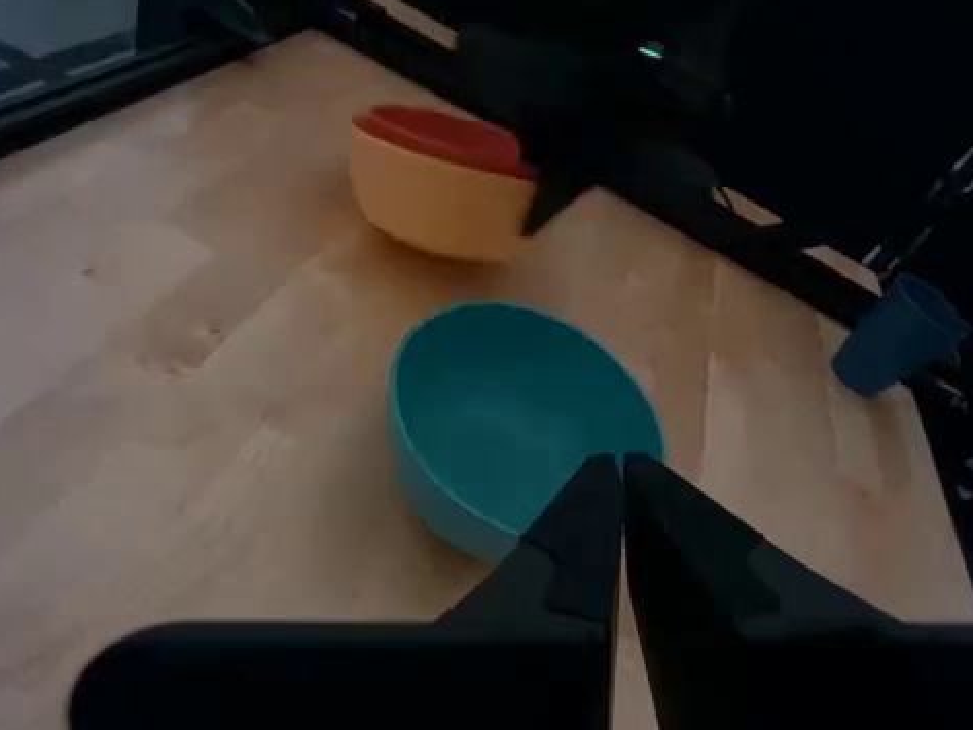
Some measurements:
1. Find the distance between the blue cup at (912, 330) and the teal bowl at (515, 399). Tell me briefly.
Roughly 15.8 inches.
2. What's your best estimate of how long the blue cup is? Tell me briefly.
4.7 inches end to end.
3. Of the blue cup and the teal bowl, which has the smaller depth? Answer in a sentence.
That would be the teal bowl.
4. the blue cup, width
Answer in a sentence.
I'd estimate 2.6 inches.
